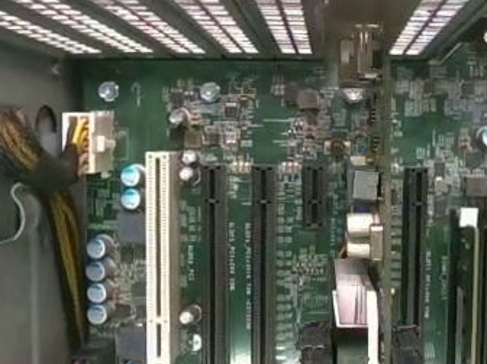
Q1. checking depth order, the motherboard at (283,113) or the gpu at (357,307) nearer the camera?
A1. gpu

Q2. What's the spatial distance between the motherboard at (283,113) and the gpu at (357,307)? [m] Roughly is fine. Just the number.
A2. 0.11

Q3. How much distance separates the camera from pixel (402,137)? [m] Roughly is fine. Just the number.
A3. 0.23

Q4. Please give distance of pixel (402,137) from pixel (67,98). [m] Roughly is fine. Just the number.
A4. 0.14

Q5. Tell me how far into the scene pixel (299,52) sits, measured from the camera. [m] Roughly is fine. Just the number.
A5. 0.22

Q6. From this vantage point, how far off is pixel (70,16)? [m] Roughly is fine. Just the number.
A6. 0.17

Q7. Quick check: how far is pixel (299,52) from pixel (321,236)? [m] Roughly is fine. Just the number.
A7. 0.07

